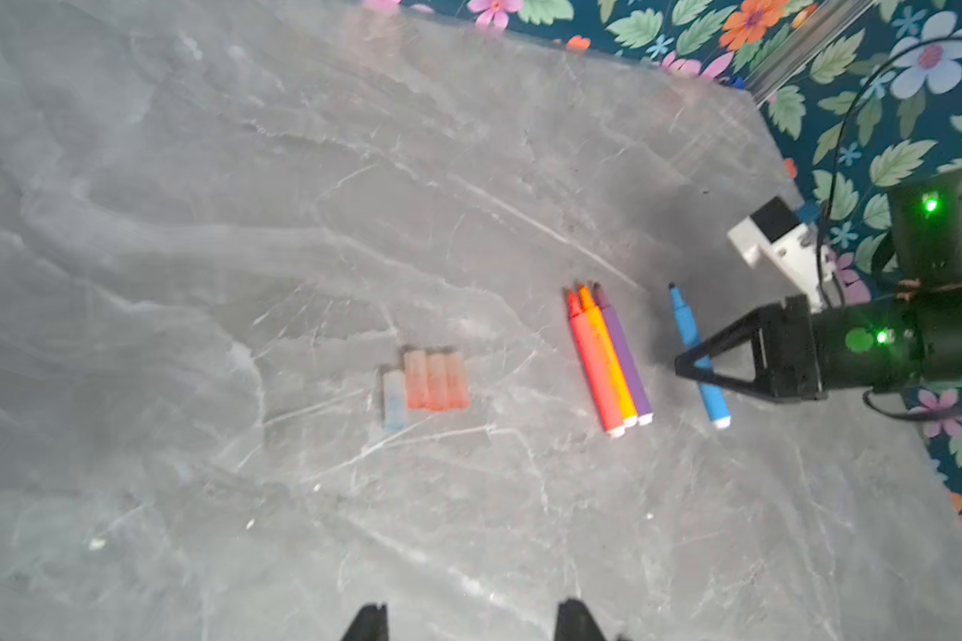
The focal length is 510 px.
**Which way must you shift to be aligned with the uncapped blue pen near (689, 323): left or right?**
right

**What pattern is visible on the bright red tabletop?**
The tabletop is grey, with marble-like veining.

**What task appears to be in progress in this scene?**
Handling or sorting marker pens.

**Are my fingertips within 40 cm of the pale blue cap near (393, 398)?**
yes

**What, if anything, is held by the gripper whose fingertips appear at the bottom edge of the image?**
The gripper at the bottom edge does not appear to be holding or touching anything.

